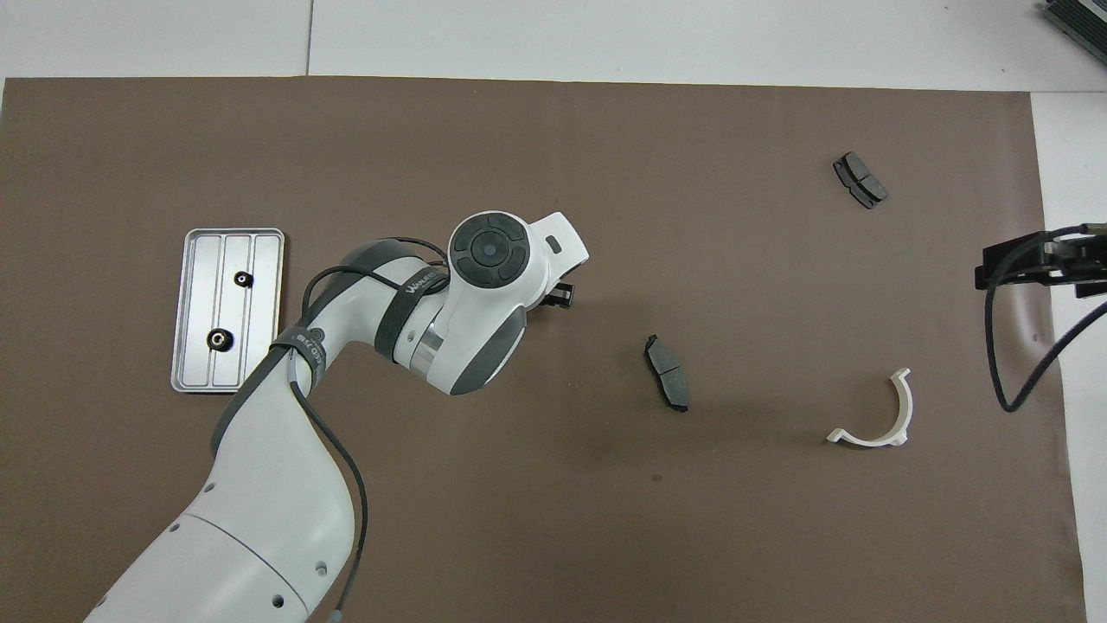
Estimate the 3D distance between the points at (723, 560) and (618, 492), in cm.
17.2
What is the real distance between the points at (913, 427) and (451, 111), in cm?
83.4
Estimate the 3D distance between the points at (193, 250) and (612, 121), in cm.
66.5
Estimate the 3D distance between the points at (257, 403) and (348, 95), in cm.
63.5
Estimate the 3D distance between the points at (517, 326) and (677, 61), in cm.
60.4
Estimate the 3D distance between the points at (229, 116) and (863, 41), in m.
1.009
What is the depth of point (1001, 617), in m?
0.824
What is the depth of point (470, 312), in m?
0.527
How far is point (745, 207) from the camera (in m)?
0.900
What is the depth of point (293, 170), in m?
0.900
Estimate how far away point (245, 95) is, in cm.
92.6
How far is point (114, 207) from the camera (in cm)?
89.6
